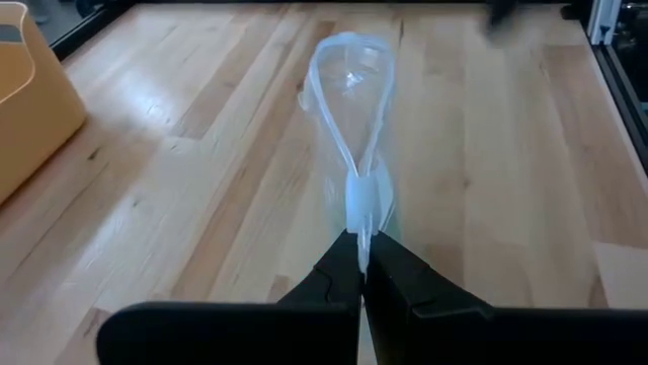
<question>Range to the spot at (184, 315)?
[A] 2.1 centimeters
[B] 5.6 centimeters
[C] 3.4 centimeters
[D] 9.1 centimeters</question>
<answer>C</answer>
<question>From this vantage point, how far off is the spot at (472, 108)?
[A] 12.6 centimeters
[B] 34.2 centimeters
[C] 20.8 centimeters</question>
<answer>B</answer>
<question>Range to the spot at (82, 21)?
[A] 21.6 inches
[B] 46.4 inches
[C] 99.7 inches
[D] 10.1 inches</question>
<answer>A</answer>
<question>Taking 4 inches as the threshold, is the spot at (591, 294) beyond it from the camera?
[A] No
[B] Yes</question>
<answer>B</answer>
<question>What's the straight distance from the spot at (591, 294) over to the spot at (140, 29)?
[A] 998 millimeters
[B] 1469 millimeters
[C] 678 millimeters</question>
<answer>C</answer>
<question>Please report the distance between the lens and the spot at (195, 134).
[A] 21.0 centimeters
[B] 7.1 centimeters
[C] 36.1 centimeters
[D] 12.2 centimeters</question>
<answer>C</answer>
